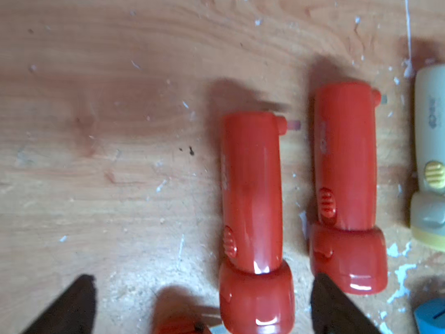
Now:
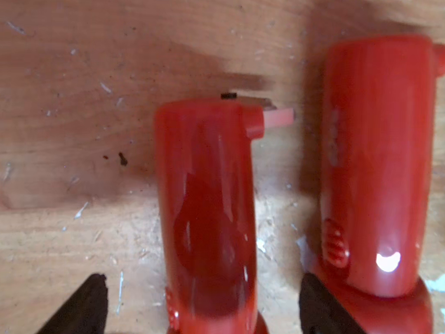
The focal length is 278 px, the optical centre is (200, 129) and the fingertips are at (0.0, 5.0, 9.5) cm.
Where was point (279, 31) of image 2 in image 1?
[287, 78]
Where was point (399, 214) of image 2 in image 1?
[361, 180]
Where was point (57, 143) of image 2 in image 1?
[151, 138]
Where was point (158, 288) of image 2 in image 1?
[207, 247]
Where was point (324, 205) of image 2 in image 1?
[319, 181]
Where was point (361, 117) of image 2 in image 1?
[337, 125]
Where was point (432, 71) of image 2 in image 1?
[372, 103]
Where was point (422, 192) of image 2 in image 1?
[373, 171]
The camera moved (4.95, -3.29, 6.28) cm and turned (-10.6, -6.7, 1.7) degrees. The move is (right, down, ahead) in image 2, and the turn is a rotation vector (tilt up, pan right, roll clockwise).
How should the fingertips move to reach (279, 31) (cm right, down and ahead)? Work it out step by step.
In image 1: (287, 78)
Lens distortion: small
Without the rotation = (287, 78) rotated by (10.6, 6.7, -1.7) degrees = (328, 15)
Disparity in x = 328 - 279 = 49 px
Pixels from centre = 328 - 200 = 128 px
Depth = (focal length · move right - pixels from centre · move ahead) / disparity = (278 · 4.95 - 128 · 6.28) / 49 = (1376.1 - 803.84) / 49 = 572.26 / 49 = 11.7 cm
Right of the camera ≈ 3.3 cm
Down from the camera ≈ -3.9 cm
From the fingertips = (right, down, depth) - fingertips = (3.3, -3.9, 11.7) - (0.0, 5.0, 9.5) = (3.3, -8.9, 2.2) cm
Between the fingers? no
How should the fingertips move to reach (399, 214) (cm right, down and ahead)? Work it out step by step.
In image 1: (361, 180)
Lens distortion: small
Without the rotation = (361, 180) rotated by (10.6, 6.7, -1.7) degrees = (406, 124)
Disparity in y = 124 - 214 = -90 px
Pixels from centre = 124 - 129 = -5 px
Depth = (focal length · move down - pixels from centre · move ahead) / disparity = (278 · (-3.29) - (-5) · 6.28) / (-90) = (-914.62 - (-31.4)) / (-90) = -883.22 / (-90) = 9.8 cm
Right of the camera ≈ 7.0 cm
Down from the camera ≈ 2.8 cm
From the fingertips = (right, down, depth) - fingertips = (7.0, 2.8, 9.8) - (0.0, 5.0, 9.5) = (7.0, -2.2, 0.3) cm
Between the fingers? no
